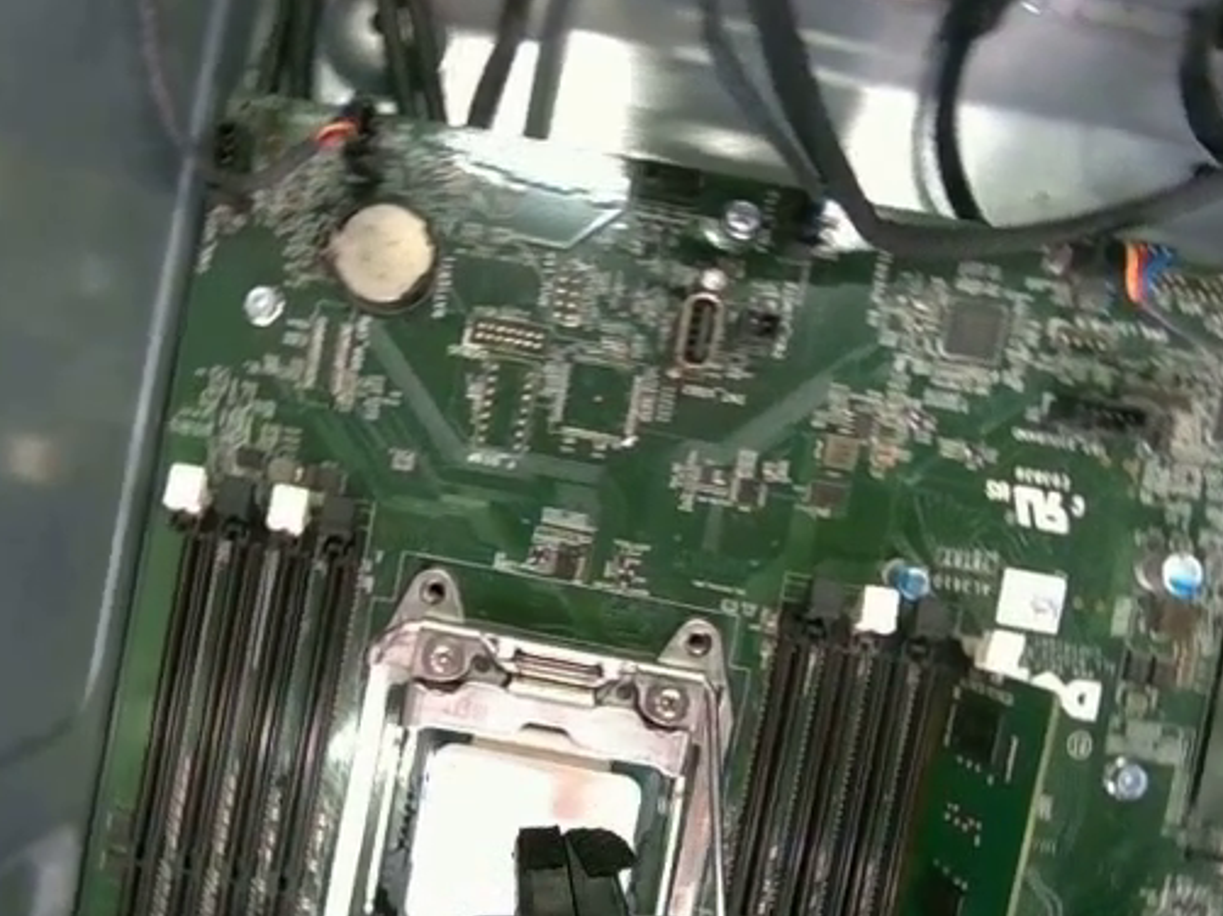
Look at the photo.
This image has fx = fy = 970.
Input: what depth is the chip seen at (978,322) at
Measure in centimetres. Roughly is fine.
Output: Approx. 20 centimetres.
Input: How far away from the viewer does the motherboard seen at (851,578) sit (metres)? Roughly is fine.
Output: Approx. 0.20 metres.
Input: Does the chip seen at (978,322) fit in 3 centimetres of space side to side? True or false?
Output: True.
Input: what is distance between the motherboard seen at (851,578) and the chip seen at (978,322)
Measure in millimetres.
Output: Approx. 59 millimetres.
